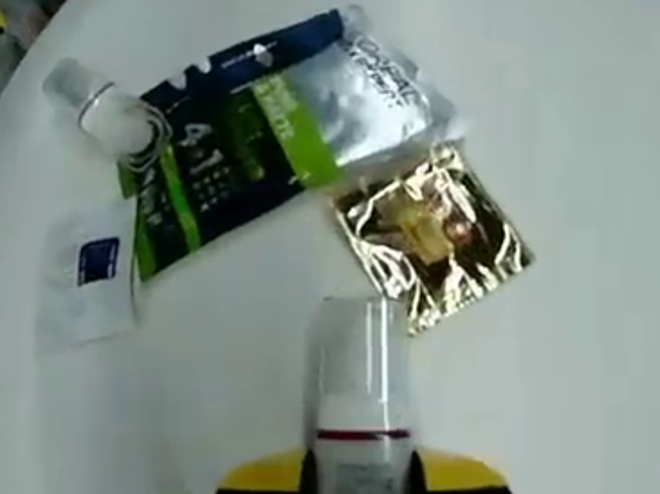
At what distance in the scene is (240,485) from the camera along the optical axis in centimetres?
7.8

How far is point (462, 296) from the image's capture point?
0.434 feet

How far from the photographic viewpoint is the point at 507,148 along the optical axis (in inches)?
6.22

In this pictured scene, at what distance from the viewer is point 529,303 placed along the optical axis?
131mm

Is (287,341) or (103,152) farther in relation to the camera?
(103,152)

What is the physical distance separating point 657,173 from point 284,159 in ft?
0.656

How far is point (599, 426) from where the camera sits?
0.109 m

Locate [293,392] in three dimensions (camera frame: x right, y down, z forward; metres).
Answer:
(-0.014, 0.051, 0.126)

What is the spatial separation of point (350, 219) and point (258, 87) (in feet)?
0.288

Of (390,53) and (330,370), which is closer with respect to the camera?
(330,370)

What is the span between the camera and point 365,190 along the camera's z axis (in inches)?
5.94

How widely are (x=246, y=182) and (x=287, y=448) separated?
10.6 centimetres

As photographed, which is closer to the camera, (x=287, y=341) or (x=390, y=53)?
(x=287, y=341)

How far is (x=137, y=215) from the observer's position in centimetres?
15.7

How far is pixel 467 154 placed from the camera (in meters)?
0.157

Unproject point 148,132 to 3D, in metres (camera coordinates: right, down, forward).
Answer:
(-0.084, -0.054, 0.156)

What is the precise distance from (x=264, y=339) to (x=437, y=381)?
6.4cm

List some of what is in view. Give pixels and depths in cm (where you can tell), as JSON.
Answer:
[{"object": "dark blue-and-green foil pouch", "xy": [271, 127], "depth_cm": 16.6}, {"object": "red band", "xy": [363, 435]}, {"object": "gold foil sachet", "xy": [428, 231], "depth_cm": 14.2}, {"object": "small white sachet", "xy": [91, 280], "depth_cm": 14.8}]
